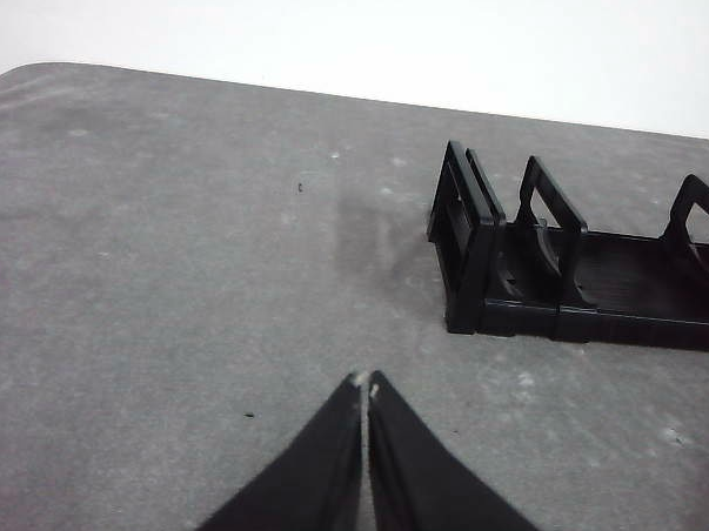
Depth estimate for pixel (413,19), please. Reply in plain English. The camera is 65.2 cm from pixel (413,19).
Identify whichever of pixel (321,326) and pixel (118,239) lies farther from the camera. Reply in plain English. pixel (118,239)
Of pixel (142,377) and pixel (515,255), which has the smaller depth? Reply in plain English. Closer: pixel (142,377)
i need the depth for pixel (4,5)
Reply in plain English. Maybe 64.4 cm.
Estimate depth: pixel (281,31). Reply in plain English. The depth is 66.0 cm.
